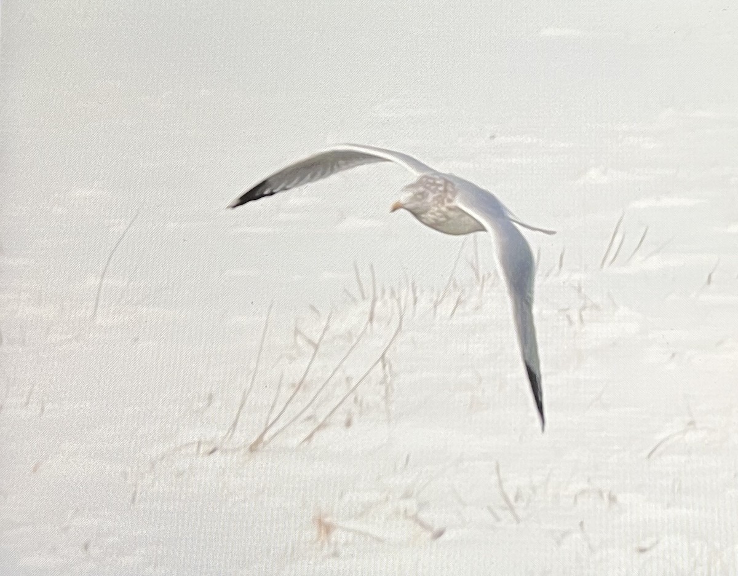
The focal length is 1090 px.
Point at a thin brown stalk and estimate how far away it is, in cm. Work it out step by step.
Location: (358, 382)
Opposite edges: (305, 442), (402, 311)
Size in the image = √((402 − 305)² + (442 − 311)²) = 163 px
Actual size ≈ 40.2 cm
Depth = focal length × actual size ÷ size in the image = 1090 × 40.2 ÷ 163 = 268.8 cm
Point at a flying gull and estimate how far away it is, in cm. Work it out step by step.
Location: (443, 217)
Opposite edges: (324, 150), (532, 285)
Size in the image = √((532 − 324)² + (285 − 150)²) = 248 px
Actual size ≈ 61.9 cm
Depth = focal length × actual size ÷ size in the image = 1090 × 61.9 ÷ 248 = 272.1 cm
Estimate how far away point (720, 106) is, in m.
2.746
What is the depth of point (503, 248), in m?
2.687
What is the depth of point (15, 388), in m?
2.748
